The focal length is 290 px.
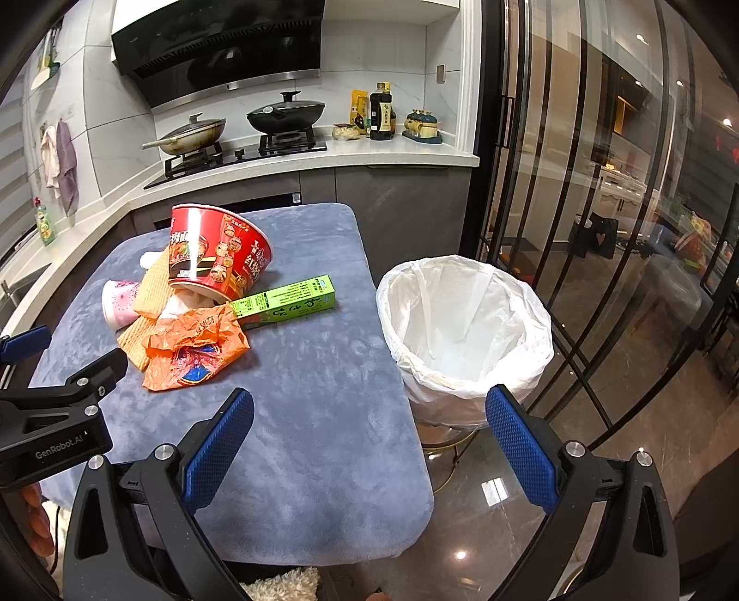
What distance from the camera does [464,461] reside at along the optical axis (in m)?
0.90

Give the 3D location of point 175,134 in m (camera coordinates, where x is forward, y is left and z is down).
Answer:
(0.763, 0.767, -0.691)

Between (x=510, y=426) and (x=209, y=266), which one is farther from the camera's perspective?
(x=209, y=266)

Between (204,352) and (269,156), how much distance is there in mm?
839

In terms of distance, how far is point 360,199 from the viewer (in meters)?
0.95

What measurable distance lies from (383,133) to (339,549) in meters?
1.29

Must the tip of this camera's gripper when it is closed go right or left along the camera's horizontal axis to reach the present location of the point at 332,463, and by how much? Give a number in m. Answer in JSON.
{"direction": "left", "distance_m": 0.036}

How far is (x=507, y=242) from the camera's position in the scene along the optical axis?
0.92 meters

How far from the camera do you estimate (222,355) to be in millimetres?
285

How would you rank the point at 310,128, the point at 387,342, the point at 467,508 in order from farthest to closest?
the point at 310,128, the point at 467,508, the point at 387,342

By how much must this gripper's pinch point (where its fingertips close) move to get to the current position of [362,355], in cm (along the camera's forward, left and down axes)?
(20.3, 1.1, 1.5)

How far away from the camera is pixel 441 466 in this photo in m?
0.89

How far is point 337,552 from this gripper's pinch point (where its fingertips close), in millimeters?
168

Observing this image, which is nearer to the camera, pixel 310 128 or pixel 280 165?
pixel 280 165

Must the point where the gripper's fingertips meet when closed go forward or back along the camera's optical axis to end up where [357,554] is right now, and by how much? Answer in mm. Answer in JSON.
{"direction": "forward", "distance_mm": 41}

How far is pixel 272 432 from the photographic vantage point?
0.25 metres

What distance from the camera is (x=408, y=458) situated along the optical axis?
24.1cm

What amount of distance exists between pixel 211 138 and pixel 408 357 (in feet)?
3.82

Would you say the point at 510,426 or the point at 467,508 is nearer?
the point at 510,426

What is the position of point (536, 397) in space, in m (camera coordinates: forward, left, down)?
(0.825, -0.557, 0.292)

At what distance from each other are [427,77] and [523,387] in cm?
147.2

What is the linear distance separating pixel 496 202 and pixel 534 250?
1.116 ft

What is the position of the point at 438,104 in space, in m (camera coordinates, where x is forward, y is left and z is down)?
(1.038, -0.307, -0.946)

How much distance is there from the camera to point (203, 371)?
11.06 inches

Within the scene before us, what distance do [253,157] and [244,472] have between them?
1.01 m

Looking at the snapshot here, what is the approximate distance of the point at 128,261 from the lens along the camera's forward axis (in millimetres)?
494

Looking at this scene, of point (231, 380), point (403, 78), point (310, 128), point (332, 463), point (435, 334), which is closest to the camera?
point (332, 463)
